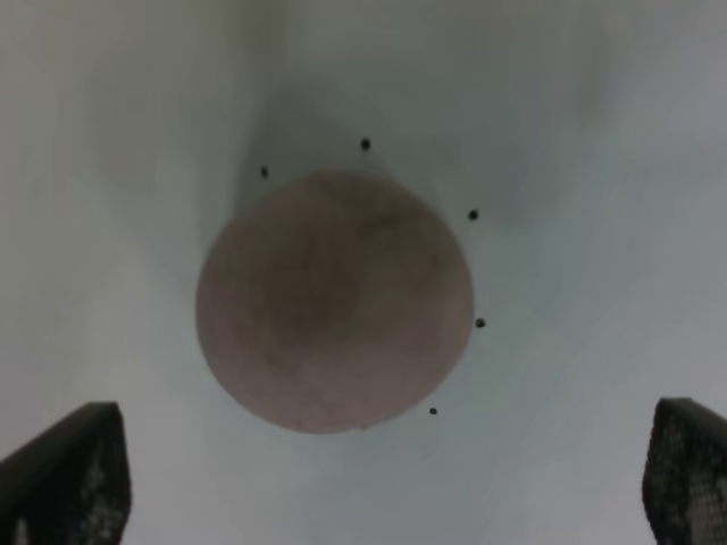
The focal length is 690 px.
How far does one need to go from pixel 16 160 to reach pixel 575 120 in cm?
13.6

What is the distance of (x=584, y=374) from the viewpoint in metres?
0.175

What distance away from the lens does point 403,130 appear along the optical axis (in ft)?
0.549

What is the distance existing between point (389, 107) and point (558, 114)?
39 millimetres

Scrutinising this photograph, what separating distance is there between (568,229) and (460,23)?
5.5 cm

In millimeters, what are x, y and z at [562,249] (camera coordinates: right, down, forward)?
(48, -6, 170)

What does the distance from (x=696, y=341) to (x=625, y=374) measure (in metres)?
0.018

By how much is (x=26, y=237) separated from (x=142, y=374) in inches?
1.81

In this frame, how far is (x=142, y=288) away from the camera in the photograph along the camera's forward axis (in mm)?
185

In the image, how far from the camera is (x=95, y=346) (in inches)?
7.40

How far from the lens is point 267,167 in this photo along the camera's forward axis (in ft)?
0.573

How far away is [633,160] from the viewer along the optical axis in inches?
6.40

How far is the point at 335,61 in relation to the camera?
165 mm

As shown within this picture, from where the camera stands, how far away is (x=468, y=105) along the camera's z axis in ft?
0.537

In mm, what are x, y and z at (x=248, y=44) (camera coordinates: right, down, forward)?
(-28, -55, 166)

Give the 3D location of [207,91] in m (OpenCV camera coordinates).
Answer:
(-0.039, -0.044, 0.170)

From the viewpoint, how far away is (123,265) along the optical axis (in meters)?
0.184

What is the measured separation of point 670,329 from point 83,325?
0.495 ft
